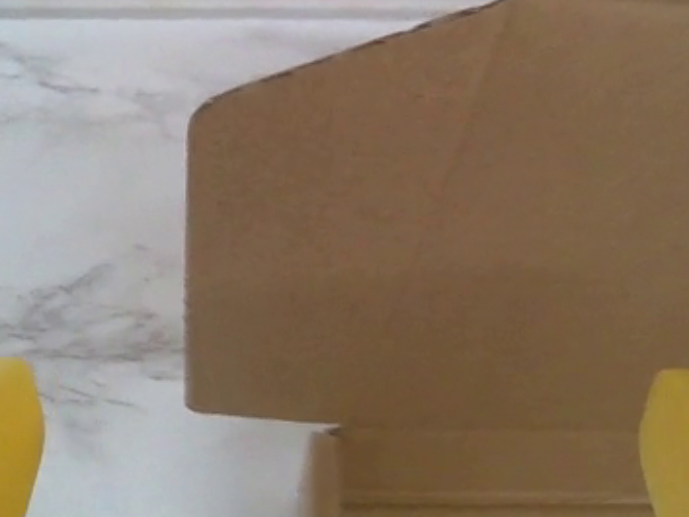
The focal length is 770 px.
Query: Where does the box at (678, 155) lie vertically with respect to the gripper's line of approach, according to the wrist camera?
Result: Estimate: 0.2 centimetres up.
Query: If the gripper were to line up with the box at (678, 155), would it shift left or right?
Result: Right!
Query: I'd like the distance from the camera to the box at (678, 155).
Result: Somewhere near 14.7 centimetres.
